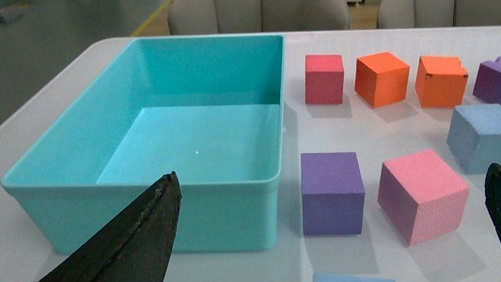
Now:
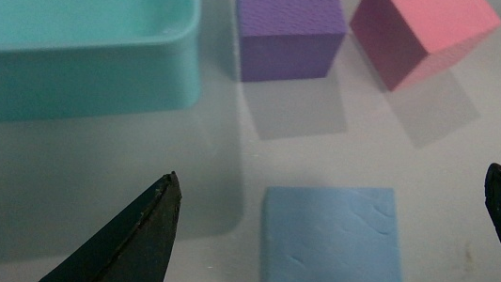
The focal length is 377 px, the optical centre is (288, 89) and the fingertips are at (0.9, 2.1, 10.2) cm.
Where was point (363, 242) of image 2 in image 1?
out of view
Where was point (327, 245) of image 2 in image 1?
out of view
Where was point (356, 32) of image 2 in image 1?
[382, 205]
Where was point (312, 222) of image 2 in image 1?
out of view
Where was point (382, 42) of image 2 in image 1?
[394, 206]
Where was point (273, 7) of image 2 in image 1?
[321, 180]
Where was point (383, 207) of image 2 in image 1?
out of view
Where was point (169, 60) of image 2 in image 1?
[263, 197]
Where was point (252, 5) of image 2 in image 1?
[309, 178]
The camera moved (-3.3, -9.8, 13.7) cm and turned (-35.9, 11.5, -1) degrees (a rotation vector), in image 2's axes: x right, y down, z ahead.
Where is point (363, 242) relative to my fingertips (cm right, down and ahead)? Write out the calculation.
Same point in image 1: out of view, so can't triangulate
Depth ≈ 16.7 cm
Right of the camera = (x - centre x) × depth / focal length = (363 - 288) × 16.7 / 377 = 3.3 cm
Down from the camera = (y - centre y) × depth / focal length = (242 - 89) × 16.7 / 377 = 6.8 cm
From the fingertips = (right, down, depth) - fingertips = (3.3, 6.8, 16.7) - (0.9, 2.1, 10.2) = (2.4, 4.7, 6.5) cm
Is that point where the fingertips would close? no
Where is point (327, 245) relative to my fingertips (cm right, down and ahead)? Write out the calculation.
Same point in image 1: out of view, so can't triangulate
Depth ≈ 16.4 cm
Right of the camera = (x - centre x) × depth / focal length = (327 - 288) × 16.4 / 377 = 1.7 cm
Down from the camera = (y - centre y) × depth / focal length = (245 - 89) × 16.4 / 377 = 6.8 cm
From the fingertips = (right, down, depth) - fingertips = (1.7, 6.8, 16.4) - (0.9, 2.1, 10.2) = (0.8, 4.7, 6.2) cm
Is that point where the fingertips would close? no
